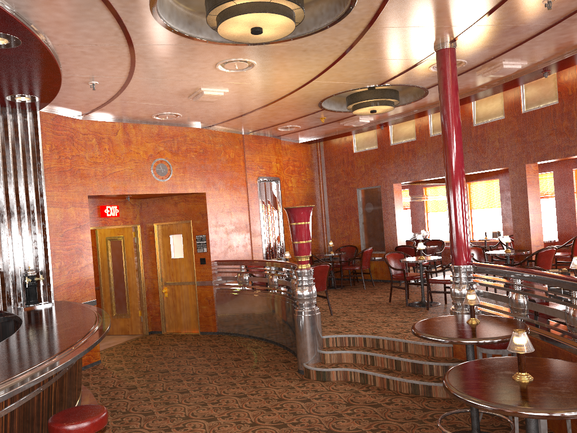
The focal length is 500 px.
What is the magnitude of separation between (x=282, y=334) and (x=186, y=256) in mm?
2513

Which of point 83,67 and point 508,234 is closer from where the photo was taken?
point 83,67

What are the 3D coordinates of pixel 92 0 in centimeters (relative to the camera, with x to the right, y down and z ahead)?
(-146, -166, 371)

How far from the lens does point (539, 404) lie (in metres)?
2.23

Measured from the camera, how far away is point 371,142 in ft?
35.2

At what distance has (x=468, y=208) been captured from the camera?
474 inches

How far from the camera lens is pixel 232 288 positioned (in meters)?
8.44

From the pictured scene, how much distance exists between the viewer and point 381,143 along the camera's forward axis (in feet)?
34.4

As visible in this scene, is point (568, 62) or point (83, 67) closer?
point (83, 67)

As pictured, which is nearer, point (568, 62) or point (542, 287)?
point (542, 287)

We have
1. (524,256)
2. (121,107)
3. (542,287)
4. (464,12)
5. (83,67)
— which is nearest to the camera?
(542,287)

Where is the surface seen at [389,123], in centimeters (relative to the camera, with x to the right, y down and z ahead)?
(193, -190, 953)

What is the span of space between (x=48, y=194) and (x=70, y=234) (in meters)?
0.64

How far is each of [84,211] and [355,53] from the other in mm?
4409

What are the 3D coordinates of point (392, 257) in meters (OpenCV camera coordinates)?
(1.73, 0.56, 8.30)

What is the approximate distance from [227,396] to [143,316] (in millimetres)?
4046

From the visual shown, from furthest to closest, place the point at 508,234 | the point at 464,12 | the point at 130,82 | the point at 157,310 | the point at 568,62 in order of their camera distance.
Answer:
the point at 508,234
the point at 157,310
the point at 568,62
the point at 130,82
the point at 464,12

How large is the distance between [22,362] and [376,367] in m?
3.67

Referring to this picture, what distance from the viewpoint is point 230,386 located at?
578 centimetres

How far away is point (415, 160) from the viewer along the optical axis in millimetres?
9817

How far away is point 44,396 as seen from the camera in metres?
3.62

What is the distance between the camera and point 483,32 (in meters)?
5.04

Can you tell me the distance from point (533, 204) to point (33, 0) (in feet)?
23.5
